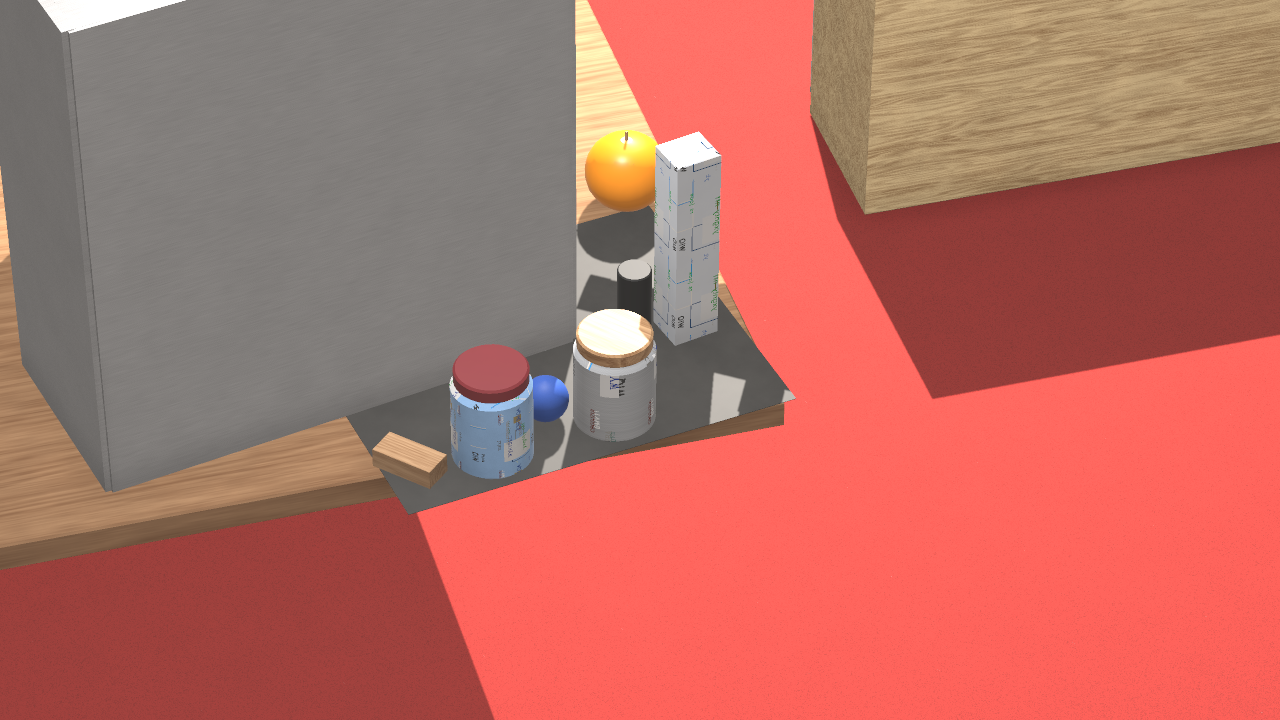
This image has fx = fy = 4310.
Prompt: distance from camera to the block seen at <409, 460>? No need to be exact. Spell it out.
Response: three hundred eighty-four centimetres

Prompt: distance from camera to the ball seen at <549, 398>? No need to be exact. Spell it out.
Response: three hundred eighty-nine centimetres

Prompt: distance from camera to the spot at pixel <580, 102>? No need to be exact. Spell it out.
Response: four hundred twenty-nine centimetres

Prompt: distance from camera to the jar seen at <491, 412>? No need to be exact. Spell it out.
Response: three hundred eighty centimetres

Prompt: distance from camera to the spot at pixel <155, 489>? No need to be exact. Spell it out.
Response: three hundred eighty-four centimetres

